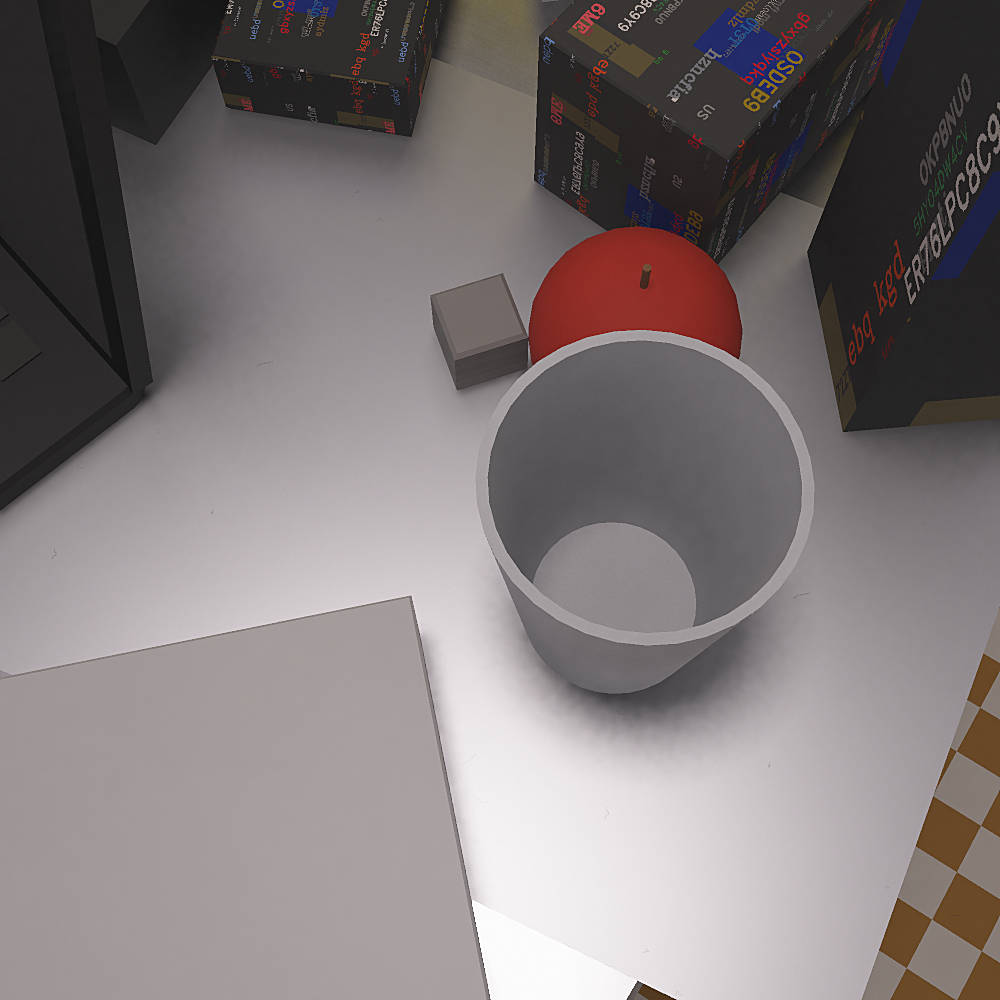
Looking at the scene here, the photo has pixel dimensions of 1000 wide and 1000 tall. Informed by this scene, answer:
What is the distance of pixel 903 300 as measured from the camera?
15.05 inches

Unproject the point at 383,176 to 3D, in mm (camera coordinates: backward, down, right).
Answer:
(-490, -116, -42)

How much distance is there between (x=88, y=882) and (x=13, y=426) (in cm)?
15.6

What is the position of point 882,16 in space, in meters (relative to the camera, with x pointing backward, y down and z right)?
(-0.446, -0.157, 0.125)

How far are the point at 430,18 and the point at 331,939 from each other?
0.318m

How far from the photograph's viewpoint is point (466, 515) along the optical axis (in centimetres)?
44.4

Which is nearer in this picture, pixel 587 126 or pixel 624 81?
pixel 624 81

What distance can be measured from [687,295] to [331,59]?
0.161 m

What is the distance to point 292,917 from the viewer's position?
35.9 centimetres

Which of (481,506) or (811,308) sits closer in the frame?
(481,506)

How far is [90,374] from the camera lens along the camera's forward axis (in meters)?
0.449

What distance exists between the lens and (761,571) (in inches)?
13.82

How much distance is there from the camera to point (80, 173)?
361mm

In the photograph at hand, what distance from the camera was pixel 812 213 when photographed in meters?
0.484

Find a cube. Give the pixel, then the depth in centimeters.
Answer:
(480, 331), 44.0 centimeters

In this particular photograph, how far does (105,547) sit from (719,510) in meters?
0.196

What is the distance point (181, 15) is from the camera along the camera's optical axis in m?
0.472

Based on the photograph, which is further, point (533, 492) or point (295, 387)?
point (295, 387)
